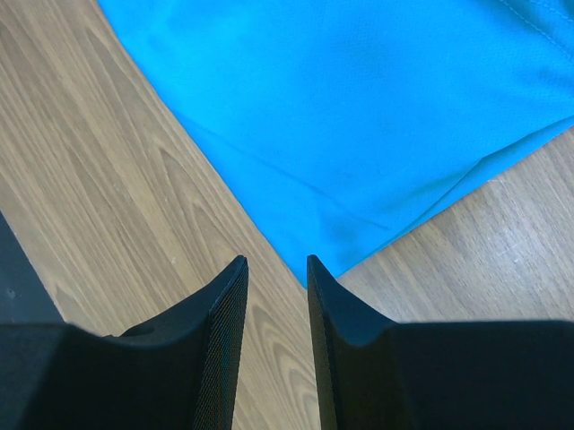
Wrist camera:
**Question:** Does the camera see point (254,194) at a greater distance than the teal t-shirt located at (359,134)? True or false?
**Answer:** True.

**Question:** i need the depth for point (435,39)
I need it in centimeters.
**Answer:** 17.5 cm.

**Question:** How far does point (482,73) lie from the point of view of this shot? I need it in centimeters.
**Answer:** 17.1 cm.

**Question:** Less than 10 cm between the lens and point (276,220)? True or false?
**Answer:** False.

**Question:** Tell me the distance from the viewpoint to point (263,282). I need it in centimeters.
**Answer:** 24.0 cm.

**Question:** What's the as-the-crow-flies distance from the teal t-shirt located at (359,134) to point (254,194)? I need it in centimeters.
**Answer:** 7.5 cm.

